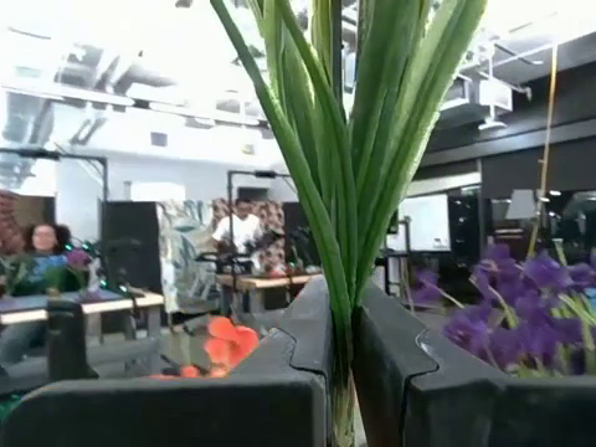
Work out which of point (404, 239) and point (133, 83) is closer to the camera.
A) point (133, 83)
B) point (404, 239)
A
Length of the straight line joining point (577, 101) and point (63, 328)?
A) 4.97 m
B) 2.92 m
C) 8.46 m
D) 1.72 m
A
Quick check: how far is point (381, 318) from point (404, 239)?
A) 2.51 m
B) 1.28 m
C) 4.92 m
C
